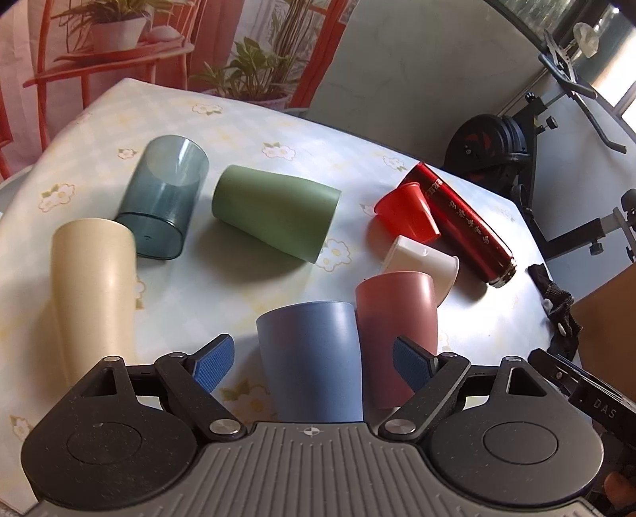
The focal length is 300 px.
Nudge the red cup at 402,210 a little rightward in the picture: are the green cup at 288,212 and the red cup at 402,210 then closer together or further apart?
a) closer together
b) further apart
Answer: b)
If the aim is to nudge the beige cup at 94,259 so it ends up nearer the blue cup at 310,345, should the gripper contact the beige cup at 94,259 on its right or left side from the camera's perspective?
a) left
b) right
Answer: a)
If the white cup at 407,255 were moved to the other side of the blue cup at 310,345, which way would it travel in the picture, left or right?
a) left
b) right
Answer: a)
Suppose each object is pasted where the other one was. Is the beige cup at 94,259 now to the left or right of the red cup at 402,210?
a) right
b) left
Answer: a)
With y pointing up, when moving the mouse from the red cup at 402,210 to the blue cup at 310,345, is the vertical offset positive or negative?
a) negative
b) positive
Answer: a)
